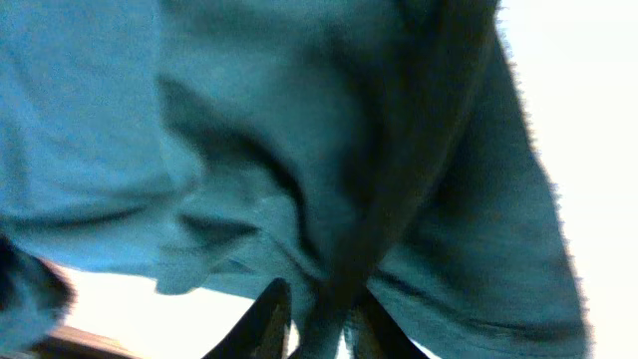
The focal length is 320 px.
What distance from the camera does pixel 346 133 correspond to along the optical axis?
0.424 feet

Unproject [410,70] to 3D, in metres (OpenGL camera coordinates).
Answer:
(0.033, 0.038, -0.114)

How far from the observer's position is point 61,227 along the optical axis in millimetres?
204

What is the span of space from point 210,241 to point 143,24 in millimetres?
103

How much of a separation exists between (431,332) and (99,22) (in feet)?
0.661

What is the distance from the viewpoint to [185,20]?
123 millimetres

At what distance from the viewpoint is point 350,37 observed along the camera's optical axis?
113 mm

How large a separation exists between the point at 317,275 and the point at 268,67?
94 mm

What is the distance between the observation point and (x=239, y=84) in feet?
0.426

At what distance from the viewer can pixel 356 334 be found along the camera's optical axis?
0.079m

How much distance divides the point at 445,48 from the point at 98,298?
0.282m

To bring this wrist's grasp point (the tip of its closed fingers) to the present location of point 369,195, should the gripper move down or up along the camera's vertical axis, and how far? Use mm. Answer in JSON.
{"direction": "up", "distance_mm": 27}

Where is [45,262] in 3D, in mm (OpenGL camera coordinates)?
(-200, -62, -237)

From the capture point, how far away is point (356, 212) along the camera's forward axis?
0.462 feet

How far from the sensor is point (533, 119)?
113 millimetres

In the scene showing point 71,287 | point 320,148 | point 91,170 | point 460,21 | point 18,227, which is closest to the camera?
point 460,21

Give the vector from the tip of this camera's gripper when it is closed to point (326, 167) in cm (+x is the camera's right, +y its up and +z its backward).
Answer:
(0.5, 4.0, -4.2)

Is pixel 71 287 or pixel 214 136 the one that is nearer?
pixel 214 136

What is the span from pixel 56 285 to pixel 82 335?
2.45 inches

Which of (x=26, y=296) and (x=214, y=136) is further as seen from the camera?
(x=26, y=296)

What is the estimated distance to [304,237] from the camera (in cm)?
14.9

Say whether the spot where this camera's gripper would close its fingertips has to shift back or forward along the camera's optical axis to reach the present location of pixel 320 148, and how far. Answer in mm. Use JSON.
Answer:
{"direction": "forward", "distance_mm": 39}

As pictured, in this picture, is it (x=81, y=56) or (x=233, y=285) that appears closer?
(x=81, y=56)

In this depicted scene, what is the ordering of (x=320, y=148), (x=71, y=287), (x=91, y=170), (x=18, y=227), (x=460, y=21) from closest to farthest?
(x=460, y=21), (x=320, y=148), (x=91, y=170), (x=18, y=227), (x=71, y=287)

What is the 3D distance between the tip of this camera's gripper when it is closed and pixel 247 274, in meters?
0.094

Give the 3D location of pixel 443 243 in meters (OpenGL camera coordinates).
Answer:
(0.052, -0.027, -0.132)

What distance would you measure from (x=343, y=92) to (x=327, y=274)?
0.268 feet
